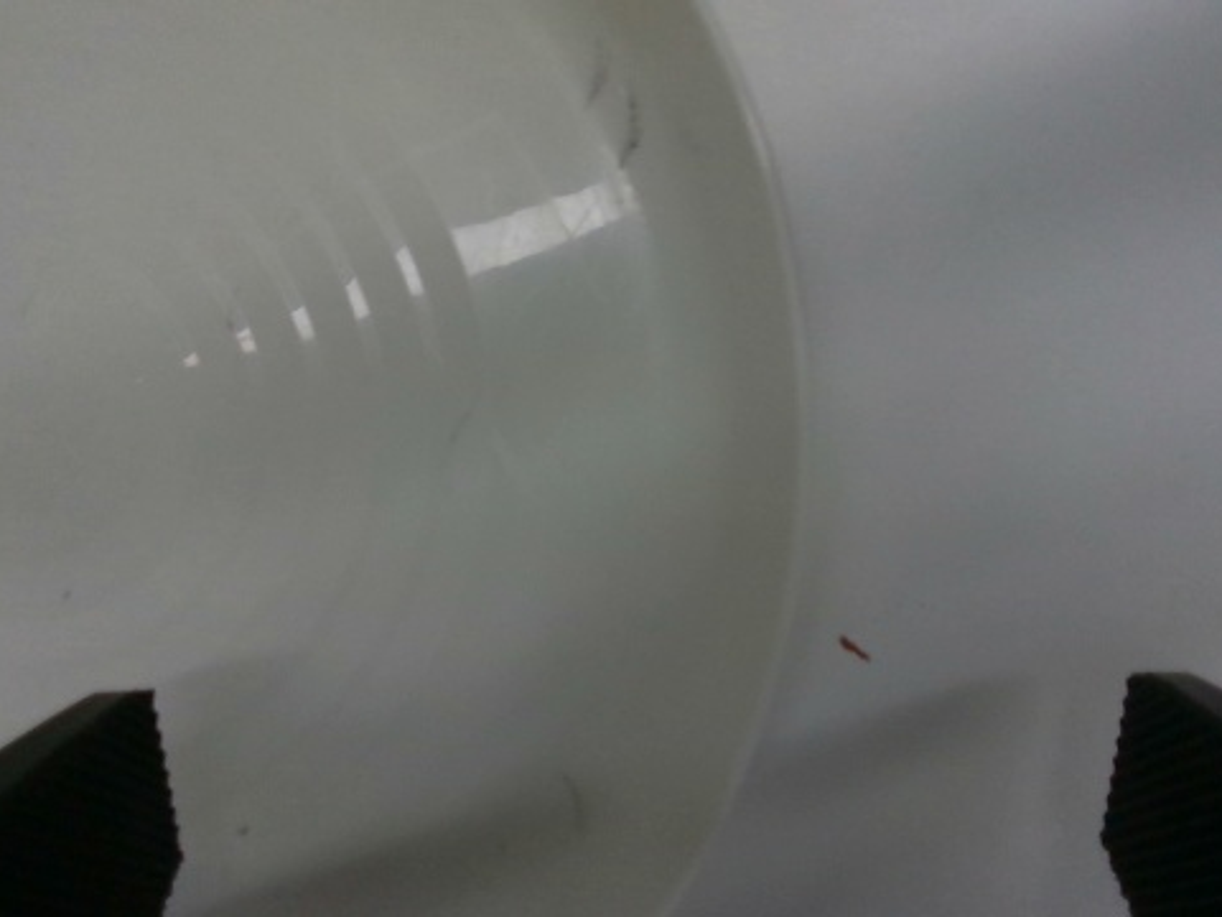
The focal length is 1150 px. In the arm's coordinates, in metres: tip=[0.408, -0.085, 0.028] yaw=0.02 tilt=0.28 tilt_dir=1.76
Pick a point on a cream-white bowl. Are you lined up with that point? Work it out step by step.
Cream-white bowl: pixel (299, 436)
Spot straight below the gripper: (667, 698)
Gap right in the image ≈ -0.045 m
Gap up in the image ≈ 0.032 m
Image right, in the arm's axes = (cos(yaw), sin(yaw)) = (cos(0.02), sin(0.02)) = (1.000, 0.020)
Image up, in the arm's axes = (-sin(yaw), cos(yaw)) = (-0.020, 1.000)
Move = gap right × image right + gap up × image up = -0.045 × (1.000, 0.020) + 0.032 × (-0.020, 1.000) = (-0.046, 0.031) m
New position = tip + move = (0.408, -0.085) + (-0.046, 0.031) = (0.362, -0.054) m
Length of the move = √((-0.046)² + 0.031²) = 0.055 m
Lined up (within 0.02 m)? 0.055 ≥ 0.02, so no
